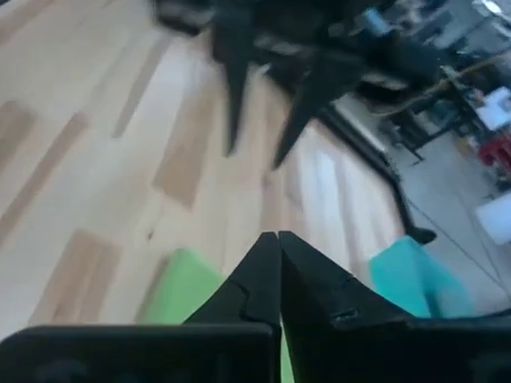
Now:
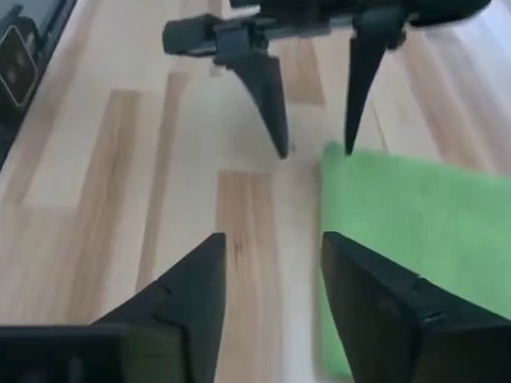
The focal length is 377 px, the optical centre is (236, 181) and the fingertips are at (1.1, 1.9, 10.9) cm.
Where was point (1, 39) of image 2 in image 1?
out of view
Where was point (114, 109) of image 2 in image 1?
[3, 119]
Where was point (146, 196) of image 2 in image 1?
out of view
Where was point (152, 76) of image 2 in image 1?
[58, 107]
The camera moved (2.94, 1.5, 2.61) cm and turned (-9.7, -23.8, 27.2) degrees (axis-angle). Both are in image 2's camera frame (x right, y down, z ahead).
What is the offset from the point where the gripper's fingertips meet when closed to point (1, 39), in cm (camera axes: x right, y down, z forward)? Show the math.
In image 1: out of view, so can't triangulate
Depth by eye ≈ 23.8 cm
Right of the camera ≈ -15.0 cm
Down from the camera ≈ -9.1 cm
Offset = (right, down, depth) - fingertips = (-15.0, -9.1, 23.8) - (1.1, 1.9, 10.9) = (-16.1, -11.0, 12.9) cm
Between the fingers? no
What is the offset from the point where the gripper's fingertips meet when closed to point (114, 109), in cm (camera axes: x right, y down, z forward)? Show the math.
In image 1: (3, 119)
Lens distortion: small
With the camera's turn undone = (3, 119) rotated by (9.7, 23.8, -27.2) degrees = (161, 134)
Shift in x = 161 - 114 = 47 px
Pixels from centre = 161 - 236 = -75 px
Depth = (focal length · move right - pixels from centre · move ahead) / shift = (377 · 2.94 - (-75) · 2.61) / 47 = (1108.38 - (-195.75)) / 47 = 1304.13 / 47 = 27.7 cm
Right of the camera = (x - centre x) · depth / focal length = (114 - 236) · 27.7 / 377 = -9.0 cm
Down from the camera = (y - centre y) · depth / focal length = (109 - 181) · 27.7 / 377 = -5.3 cm
Offset = (right, down, depth) - fingertips = (-9.0, -5.3, 27.7) - (1.1, 1.9, 10.9) = (-10.1, -7.2, 16.8) cm
Between the fingers? no
